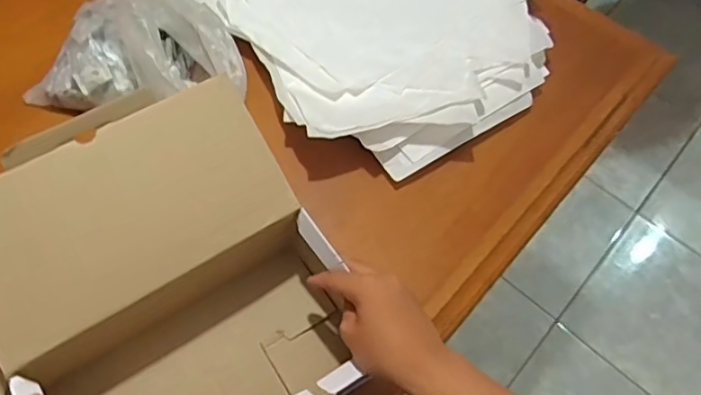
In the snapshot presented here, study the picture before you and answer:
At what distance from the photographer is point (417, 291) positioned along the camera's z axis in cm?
61.7

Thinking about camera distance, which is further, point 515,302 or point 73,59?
point 515,302

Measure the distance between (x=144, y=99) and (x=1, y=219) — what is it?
0.156 m

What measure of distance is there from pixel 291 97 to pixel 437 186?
0.196 meters

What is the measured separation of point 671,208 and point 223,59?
4.669 feet

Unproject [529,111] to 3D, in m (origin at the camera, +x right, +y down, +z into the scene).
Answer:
(0.214, -0.108, 0.738)

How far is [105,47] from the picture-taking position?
622 millimetres

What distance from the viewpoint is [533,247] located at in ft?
4.901

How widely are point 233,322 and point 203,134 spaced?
0.628ft

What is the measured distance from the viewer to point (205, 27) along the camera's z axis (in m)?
0.637

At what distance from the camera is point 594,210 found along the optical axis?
1.585 m

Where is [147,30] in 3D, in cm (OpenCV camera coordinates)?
(-21.5, -17.7, 57.0)

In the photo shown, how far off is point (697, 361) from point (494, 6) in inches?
42.51

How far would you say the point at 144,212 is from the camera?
0.464 metres

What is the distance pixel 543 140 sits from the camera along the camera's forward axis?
72.7 cm

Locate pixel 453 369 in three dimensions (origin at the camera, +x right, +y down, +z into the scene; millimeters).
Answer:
(72, 125, 439)

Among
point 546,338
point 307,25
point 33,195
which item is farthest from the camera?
point 546,338

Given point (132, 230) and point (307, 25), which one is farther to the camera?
point (307, 25)

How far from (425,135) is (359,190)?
96 millimetres

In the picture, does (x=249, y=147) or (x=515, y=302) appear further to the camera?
(x=515, y=302)

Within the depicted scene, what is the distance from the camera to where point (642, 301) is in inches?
59.47

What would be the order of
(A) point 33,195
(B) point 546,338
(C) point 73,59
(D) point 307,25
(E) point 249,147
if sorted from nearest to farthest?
(A) point 33,195 < (E) point 249,147 < (C) point 73,59 < (D) point 307,25 < (B) point 546,338

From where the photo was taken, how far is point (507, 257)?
63.6 centimetres
